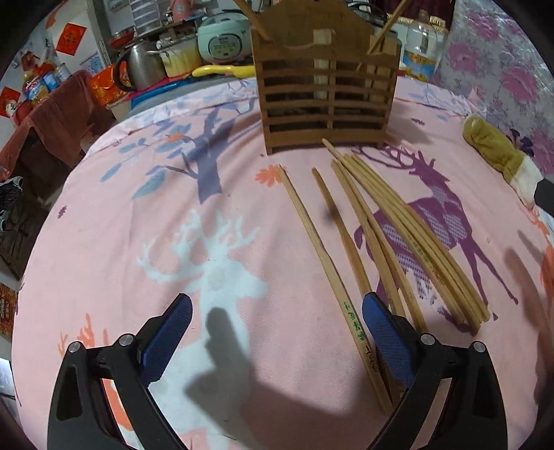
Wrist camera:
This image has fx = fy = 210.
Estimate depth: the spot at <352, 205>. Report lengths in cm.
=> 16.7 centimeters
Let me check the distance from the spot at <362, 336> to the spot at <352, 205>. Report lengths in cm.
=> 10.3 centimeters
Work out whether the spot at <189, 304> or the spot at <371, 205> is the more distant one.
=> The spot at <371, 205>
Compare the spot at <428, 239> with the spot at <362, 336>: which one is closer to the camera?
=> The spot at <362, 336>
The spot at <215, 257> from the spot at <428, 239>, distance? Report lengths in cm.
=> 16.7 centimeters
